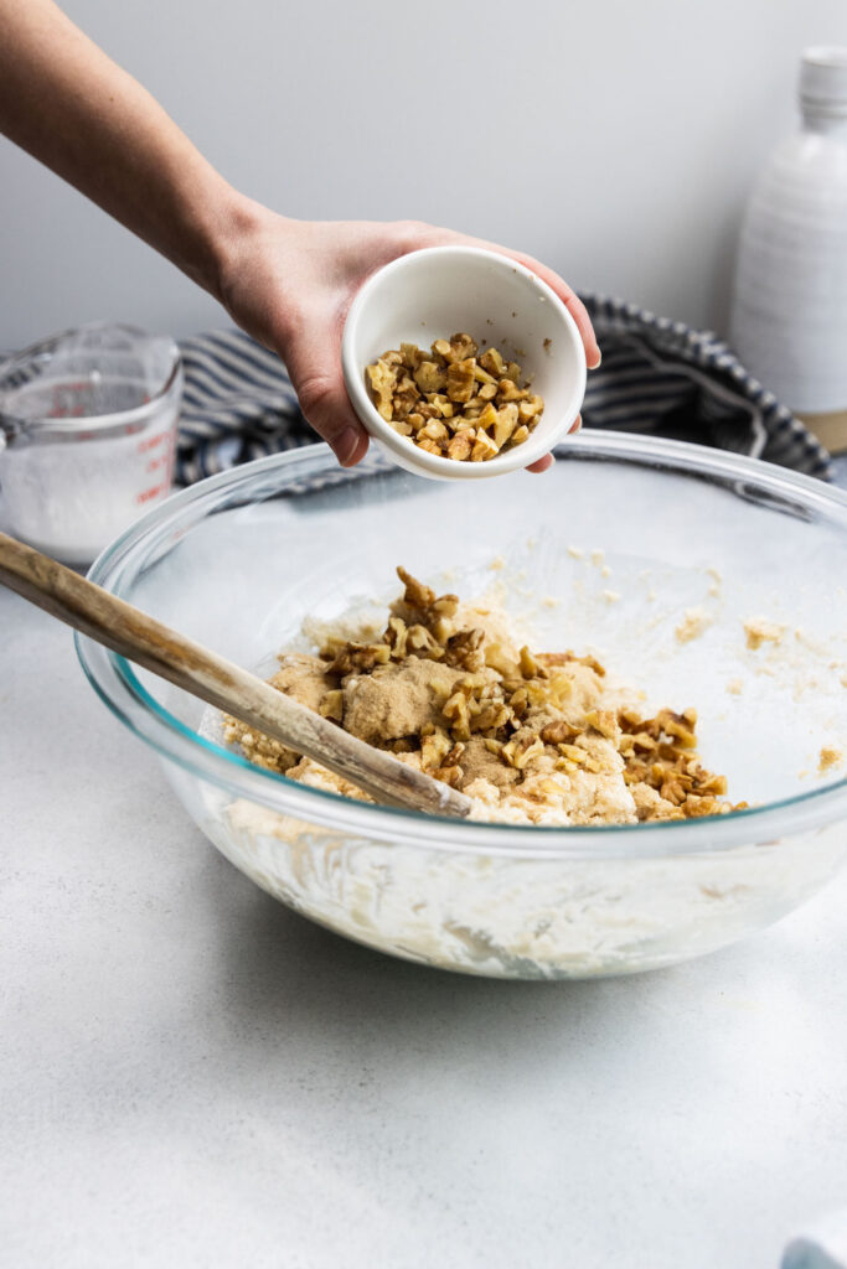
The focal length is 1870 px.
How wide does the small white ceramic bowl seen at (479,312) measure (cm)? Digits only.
8.2
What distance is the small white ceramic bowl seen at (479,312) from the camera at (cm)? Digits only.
64.0
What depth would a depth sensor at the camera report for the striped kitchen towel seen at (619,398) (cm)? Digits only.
92.8
